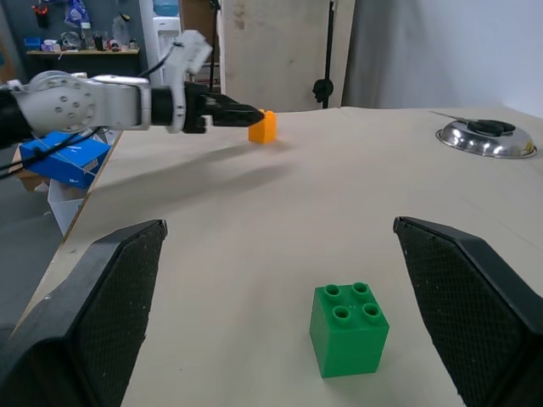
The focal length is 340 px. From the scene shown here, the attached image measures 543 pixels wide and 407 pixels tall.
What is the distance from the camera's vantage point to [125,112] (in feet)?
1.194

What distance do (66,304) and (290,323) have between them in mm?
185

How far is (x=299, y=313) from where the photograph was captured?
0.762ft

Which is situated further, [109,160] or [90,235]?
[109,160]

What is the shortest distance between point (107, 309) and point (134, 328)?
0.014 metres

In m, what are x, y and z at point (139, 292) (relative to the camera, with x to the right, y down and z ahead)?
(-0.030, 0.022, 0.080)

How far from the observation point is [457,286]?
7.2 cm

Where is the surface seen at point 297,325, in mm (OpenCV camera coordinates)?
(21, 82, 223)

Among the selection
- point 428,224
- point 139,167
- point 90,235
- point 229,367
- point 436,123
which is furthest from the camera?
point 436,123

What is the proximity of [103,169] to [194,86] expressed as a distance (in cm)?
16.3

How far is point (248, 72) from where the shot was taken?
40.72 inches

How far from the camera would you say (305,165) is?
1.470 ft

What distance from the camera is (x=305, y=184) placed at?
403 mm

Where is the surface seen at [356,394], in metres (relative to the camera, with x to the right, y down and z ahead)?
(0.051, 0.107, 0.183)

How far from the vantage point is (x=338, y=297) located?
18.5 cm

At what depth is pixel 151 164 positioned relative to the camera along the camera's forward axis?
1.465 feet

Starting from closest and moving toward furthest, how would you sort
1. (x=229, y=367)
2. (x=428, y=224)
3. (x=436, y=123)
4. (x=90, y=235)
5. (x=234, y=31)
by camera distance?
(x=428, y=224), (x=229, y=367), (x=90, y=235), (x=436, y=123), (x=234, y=31)

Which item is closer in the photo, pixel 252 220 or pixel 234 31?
pixel 252 220

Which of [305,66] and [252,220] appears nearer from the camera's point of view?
[252,220]

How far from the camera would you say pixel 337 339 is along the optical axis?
0.572 feet

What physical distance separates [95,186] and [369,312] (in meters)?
0.346

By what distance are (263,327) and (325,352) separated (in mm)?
52

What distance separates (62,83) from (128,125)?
0.072m
